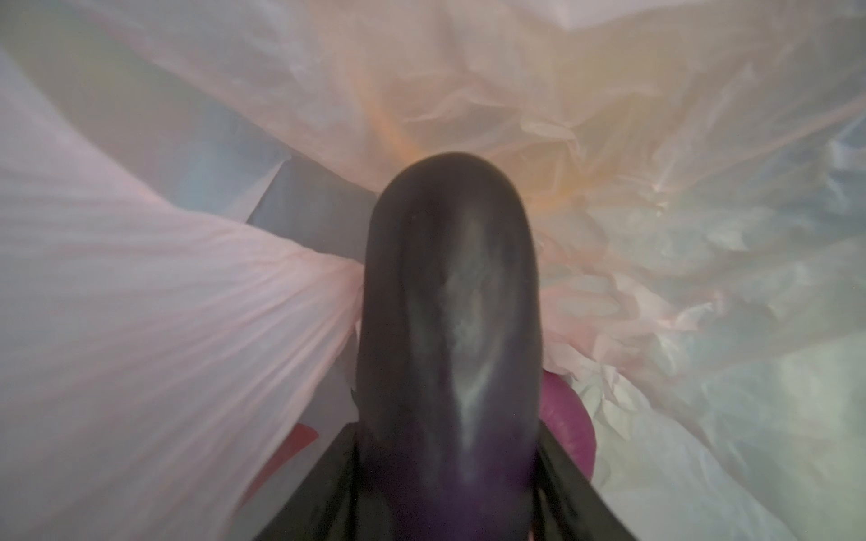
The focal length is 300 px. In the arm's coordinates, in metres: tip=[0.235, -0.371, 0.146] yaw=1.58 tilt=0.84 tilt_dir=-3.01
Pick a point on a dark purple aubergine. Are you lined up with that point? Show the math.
Dark purple aubergine: pixel (449, 354)
Where the gripper would land, going straight down: (435, 441)
Offset right in the picture ≈ 0.008 m
Offset up in the picture ≈ 0.021 m
Picture right, in the arm's axes = (cos(yaw), sin(yaw)) = (cos(1.58), sin(1.58)) = (-0.009, 1.000)
Picture up, in the arm's axes = (-sin(yaw), cos(yaw)) = (-1.000, -0.009)
Move = offset right · picture right + offset up · picture up = 0.008 · (-0.009, 1.000) + 0.021 · (-1.000, -0.009) = (-0.021, 0.008) m
Target = tip + move = (0.235, -0.371) + (-0.021, 0.008) = (0.214, -0.363) m
Length of the move = √((-0.021)² + 0.008²) = 0.022 m
Lined up (within 0.02 m)? 0.022 ≥ 0.02, so no
